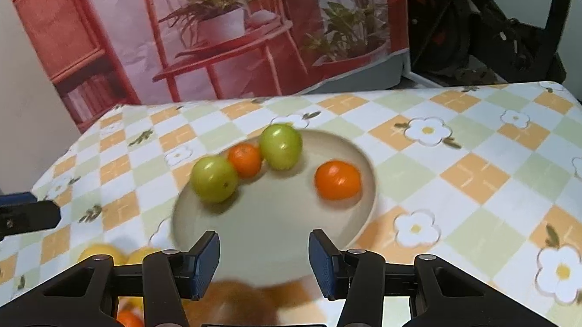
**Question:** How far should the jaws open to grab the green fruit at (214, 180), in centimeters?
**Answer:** about 4.7 cm

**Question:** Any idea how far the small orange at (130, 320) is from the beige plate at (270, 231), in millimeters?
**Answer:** about 147 mm

